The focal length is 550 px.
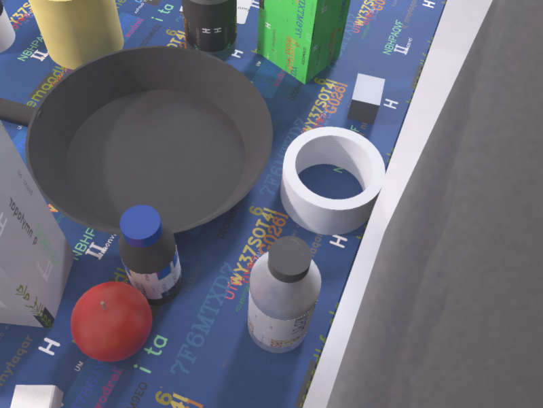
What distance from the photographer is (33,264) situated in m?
0.425

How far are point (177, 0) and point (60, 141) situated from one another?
268 mm

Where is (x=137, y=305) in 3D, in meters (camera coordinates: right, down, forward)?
(-0.107, 0.081, 0.439)

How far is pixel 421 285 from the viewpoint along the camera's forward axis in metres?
0.562

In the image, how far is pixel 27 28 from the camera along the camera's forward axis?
672mm

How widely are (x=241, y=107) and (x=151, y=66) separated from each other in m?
0.113

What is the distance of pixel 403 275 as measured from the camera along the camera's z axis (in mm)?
741

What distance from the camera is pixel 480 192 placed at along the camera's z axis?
435mm

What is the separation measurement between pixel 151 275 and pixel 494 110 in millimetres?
344

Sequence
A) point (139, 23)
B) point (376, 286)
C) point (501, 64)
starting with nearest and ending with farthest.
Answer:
point (501, 64) → point (139, 23) → point (376, 286)

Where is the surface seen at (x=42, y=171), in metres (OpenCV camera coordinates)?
(-0.218, -0.031, 0.522)

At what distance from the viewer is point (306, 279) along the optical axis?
38.9 centimetres

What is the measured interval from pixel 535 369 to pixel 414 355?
0.848ft

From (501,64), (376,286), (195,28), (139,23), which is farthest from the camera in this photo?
(376,286)

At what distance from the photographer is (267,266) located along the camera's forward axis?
15.35 inches

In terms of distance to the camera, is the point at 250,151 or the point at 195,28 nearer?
the point at 250,151

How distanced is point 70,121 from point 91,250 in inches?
5.97

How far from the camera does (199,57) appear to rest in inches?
23.75

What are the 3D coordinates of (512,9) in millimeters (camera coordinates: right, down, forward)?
(280, -226, 636)

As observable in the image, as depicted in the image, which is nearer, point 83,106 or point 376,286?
point 83,106

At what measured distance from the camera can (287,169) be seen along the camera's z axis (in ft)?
1.709

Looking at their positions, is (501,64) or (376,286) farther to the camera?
(376,286)

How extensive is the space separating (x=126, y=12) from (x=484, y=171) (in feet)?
1.597
